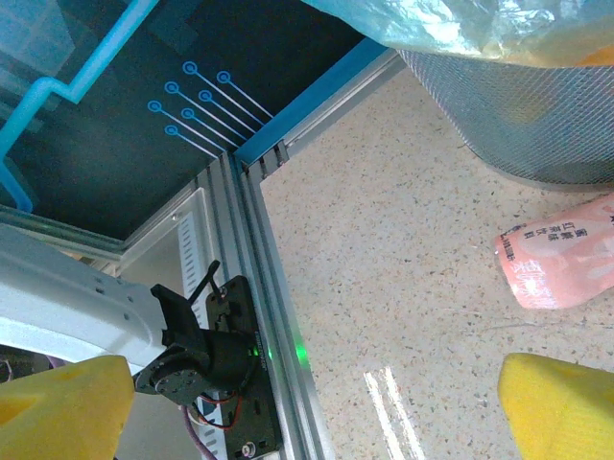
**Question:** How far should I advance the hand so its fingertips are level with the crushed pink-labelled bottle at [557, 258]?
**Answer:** The crushed pink-labelled bottle at [557, 258]: 0.128 m.

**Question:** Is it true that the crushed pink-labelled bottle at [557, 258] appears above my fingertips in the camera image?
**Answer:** Yes.

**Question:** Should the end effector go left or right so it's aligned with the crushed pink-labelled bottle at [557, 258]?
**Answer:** I'd say right.

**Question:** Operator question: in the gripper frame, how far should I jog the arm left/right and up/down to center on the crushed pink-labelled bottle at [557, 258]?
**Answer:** Go 0.149 m to the right and 0.040 m down.

